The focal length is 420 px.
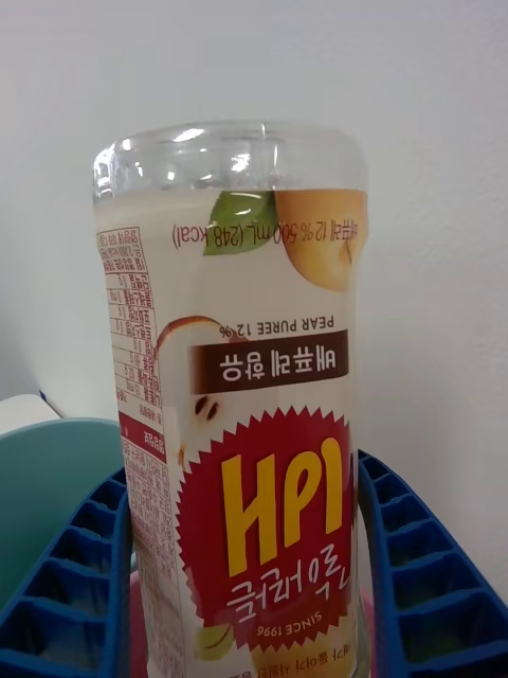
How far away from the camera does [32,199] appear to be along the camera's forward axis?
545mm

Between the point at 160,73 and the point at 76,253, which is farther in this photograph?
the point at 76,253

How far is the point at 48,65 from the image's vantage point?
0.414m

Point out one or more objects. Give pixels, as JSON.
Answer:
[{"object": "PET bottle", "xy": [249, 423]}]

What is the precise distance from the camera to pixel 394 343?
244 mm

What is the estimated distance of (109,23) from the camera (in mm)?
329

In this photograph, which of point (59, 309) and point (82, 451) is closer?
point (82, 451)

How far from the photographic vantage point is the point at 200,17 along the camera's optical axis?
265 mm

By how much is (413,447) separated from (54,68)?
18.54 inches

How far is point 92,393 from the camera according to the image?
0.606 metres

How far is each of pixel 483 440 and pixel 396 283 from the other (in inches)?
3.89

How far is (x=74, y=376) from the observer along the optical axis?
633 mm

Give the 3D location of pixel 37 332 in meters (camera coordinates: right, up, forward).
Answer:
(-0.356, 0.017, 0.694)

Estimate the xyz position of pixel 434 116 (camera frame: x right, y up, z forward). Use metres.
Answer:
(0.087, 0.106, 0.193)

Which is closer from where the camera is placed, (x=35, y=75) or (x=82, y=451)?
(x=82, y=451)

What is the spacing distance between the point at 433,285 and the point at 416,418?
0.267ft

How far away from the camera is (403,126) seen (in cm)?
20.3

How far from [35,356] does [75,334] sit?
0.219 meters
